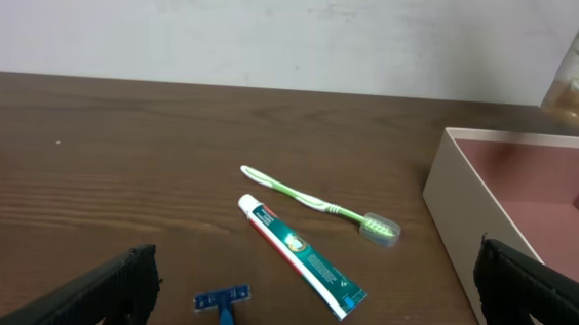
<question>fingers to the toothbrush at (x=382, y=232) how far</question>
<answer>23.7 cm.</answer>
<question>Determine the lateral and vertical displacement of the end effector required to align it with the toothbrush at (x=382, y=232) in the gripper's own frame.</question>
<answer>Right: 7.0 cm, down: 14.5 cm.</answer>
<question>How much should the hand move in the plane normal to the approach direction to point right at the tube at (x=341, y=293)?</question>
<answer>Right: 2.6 cm, down: 15.4 cm.</answer>
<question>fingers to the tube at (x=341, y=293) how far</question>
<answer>19.3 cm.</answer>
